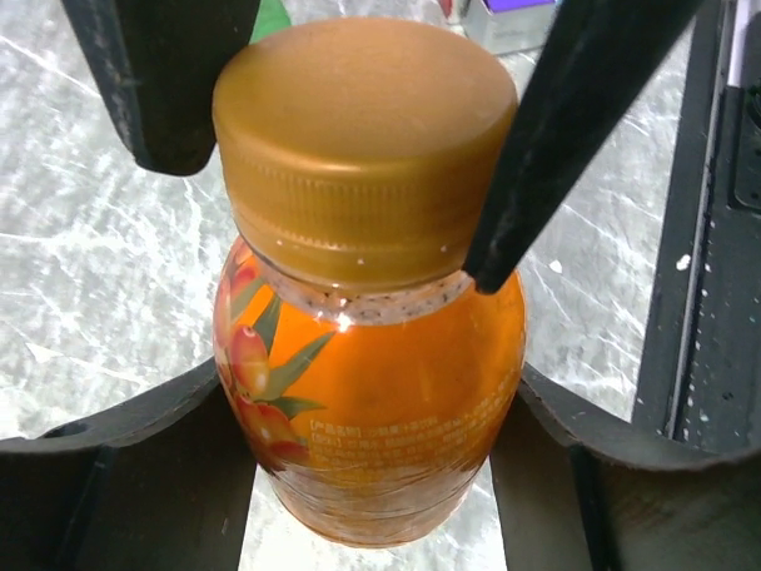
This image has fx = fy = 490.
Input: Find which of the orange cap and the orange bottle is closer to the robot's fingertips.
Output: the orange bottle
